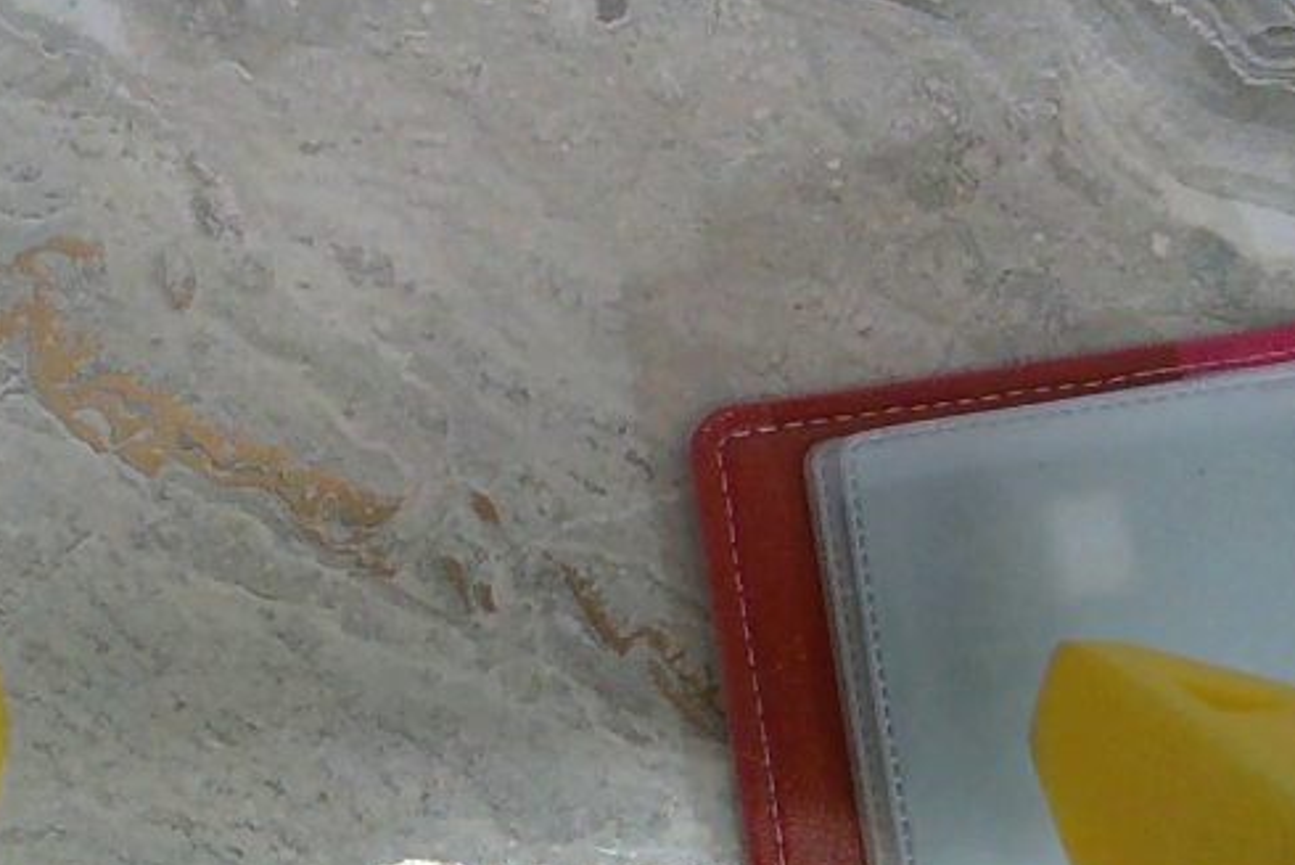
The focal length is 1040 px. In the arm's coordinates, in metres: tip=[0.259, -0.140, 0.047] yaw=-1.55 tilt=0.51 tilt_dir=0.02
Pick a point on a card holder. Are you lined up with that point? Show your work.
Card holder: pixel (1161, 514)
Going straight down, the gripper lands at: (516, 617)
Error right in the picture ≈ 0.078 m
Error up in the picture ≈ 0.013 m
Picture right, in the arm's axes = (cos(yaw), sin(yaw)) = (cos(-1.55), sin(-1.55)) = (0.021, -1.000)
Picture up, in the arm's axes = (-sin(yaw), cos(yaw)) = (1.000, 0.021)
Move = error right · picture right + error up · picture up = 0.078 · (0.021, -1.000) + 0.013 · (1.000, 0.021) = (0.015, -0.078) m
Goal = tip + move = (0.259, -0.140) + (0.015, -0.078) = (0.274, -0.218) m
Length of the move = √(0.015² + (-0.078)²) = 0.079 m
Lined up (within 0.02 m)? 0.079 ≥ 0.02, so no
